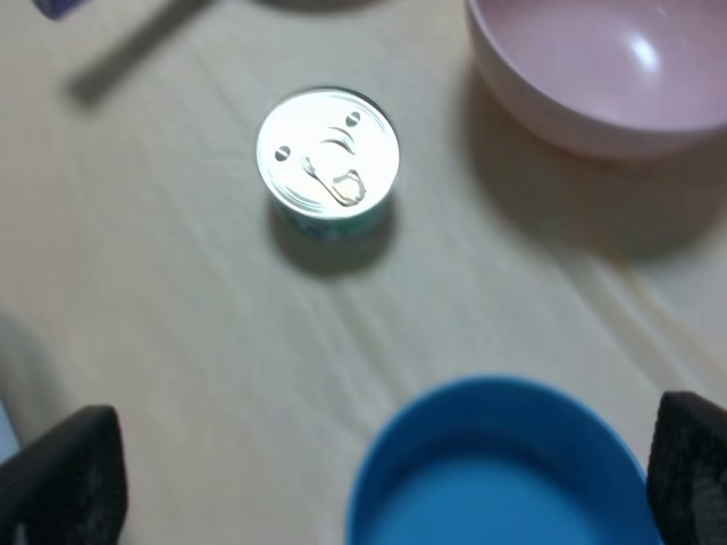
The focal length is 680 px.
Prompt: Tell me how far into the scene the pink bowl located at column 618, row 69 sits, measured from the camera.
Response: 36.4 centimetres

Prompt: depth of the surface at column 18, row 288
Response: 31.6 centimetres

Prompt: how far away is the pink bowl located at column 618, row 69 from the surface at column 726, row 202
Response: 8.8 centimetres

